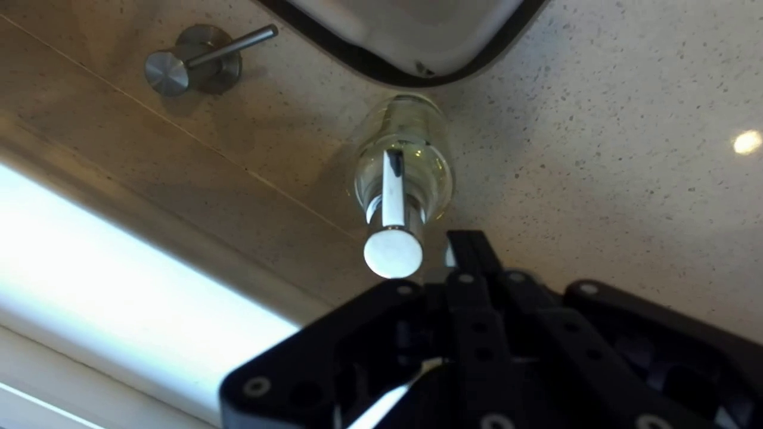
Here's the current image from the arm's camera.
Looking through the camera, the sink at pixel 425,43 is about 36.6cm away.
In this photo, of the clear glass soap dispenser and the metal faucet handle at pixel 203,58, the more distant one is the metal faucet handle.
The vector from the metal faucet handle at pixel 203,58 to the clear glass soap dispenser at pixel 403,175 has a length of 16.9cm.
